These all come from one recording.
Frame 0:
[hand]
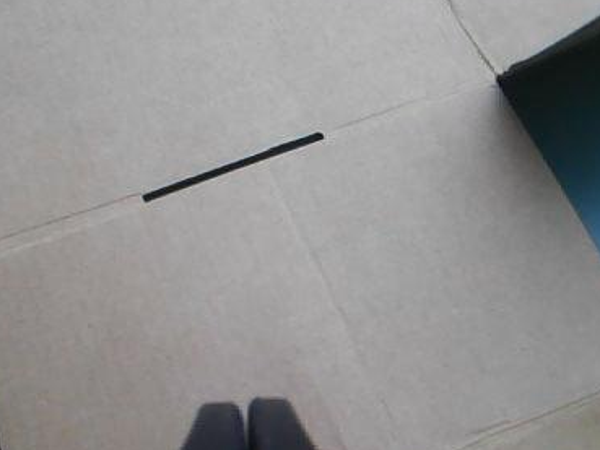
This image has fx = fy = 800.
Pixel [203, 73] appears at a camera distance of 26 centimetres.
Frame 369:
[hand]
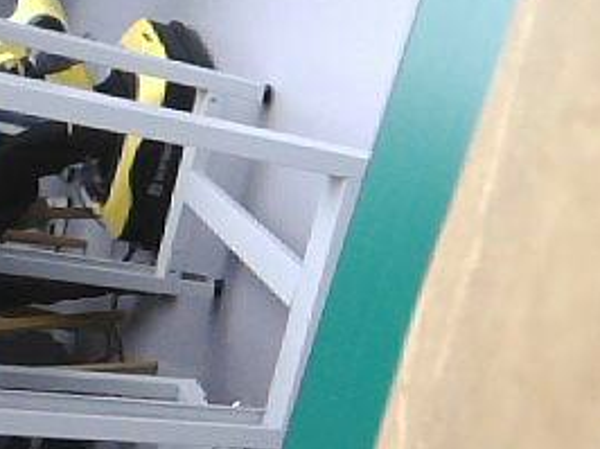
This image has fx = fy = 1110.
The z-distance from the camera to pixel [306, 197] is 248 centimetres.
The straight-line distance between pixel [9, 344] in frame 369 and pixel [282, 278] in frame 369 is 166 centimetres.
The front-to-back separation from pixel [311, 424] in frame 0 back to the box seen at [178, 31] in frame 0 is 4 centimetres.
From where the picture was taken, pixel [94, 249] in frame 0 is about 23 centimetres away.
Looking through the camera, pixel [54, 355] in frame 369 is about 371 centimetres away.
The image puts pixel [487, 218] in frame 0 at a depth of 25 centimetres.
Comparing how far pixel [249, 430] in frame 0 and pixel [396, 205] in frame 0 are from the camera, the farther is pixel [396, 205] in frame 0.
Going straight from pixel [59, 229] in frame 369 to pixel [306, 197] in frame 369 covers 151 centimetres.
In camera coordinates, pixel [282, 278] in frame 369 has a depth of 230 centimetres.
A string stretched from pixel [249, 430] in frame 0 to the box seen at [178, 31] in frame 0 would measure 18 centimetres.
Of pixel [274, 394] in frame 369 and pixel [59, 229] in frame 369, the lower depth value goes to pixel [274, 394] in frame 369.
